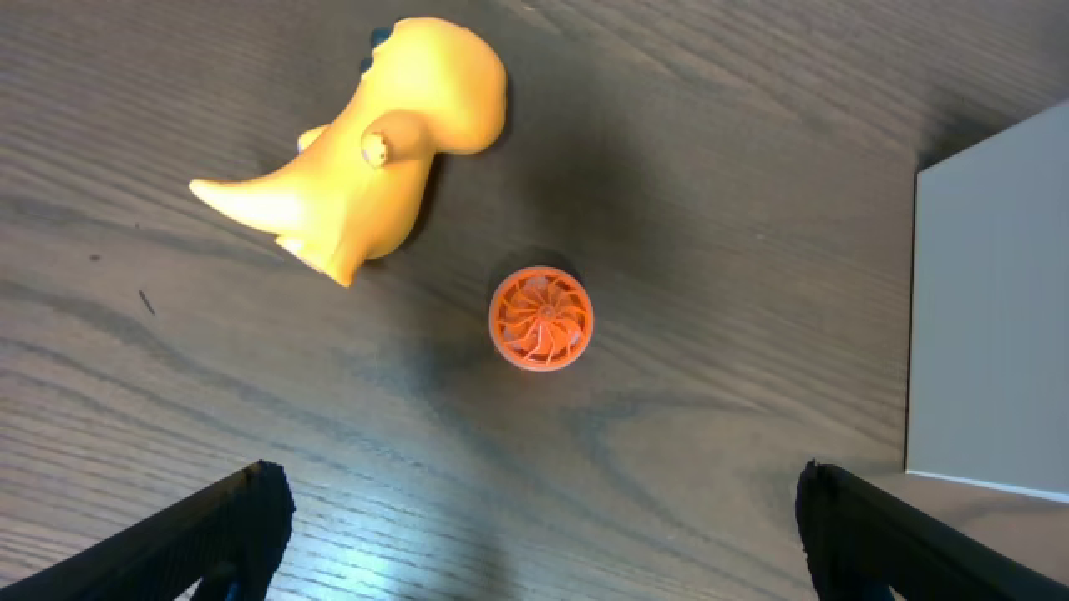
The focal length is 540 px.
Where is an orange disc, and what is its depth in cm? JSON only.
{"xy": [540, 303], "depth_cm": 26.3}
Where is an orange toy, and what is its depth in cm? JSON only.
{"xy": [336, 201], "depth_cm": 22.4}
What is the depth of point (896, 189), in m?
0.337
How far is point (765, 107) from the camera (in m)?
0.333
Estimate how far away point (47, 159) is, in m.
0.266
